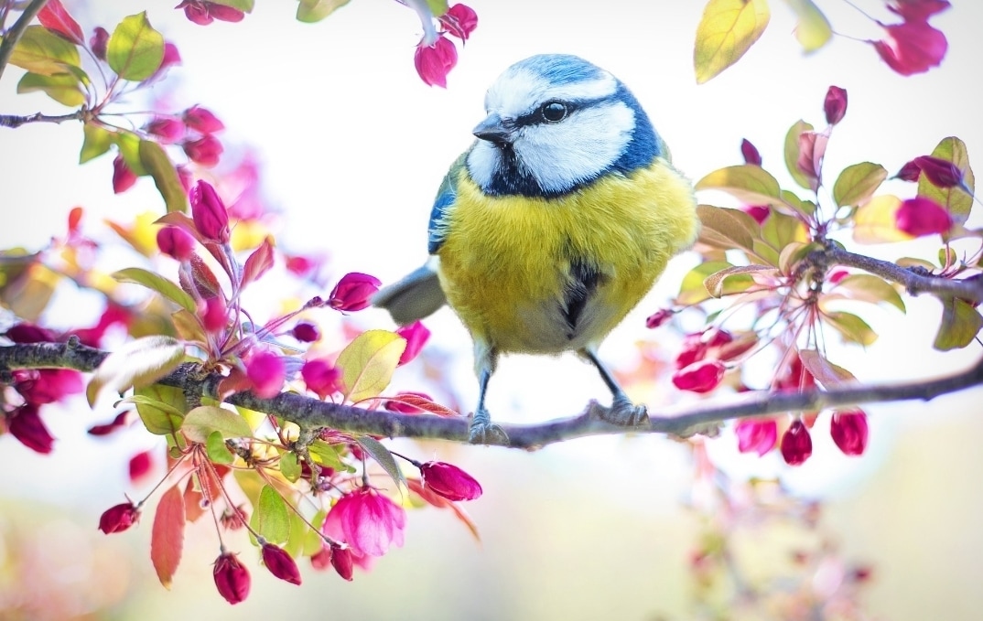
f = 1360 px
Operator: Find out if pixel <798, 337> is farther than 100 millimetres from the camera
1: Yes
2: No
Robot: 1
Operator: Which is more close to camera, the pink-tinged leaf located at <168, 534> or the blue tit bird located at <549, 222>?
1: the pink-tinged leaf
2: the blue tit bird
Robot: 1
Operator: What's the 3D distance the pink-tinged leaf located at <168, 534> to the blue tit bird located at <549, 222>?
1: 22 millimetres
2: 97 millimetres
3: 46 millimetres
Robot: 2
